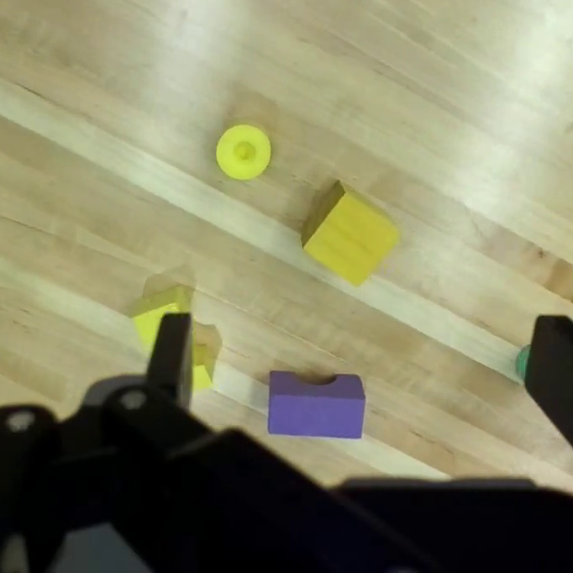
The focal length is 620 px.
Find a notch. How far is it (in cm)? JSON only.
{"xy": [315, 413], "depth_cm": 49.0}
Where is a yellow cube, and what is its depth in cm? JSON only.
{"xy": [357, 239], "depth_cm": 42.9}
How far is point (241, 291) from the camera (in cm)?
50.1
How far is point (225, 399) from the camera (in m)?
0.535
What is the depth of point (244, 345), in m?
0.517
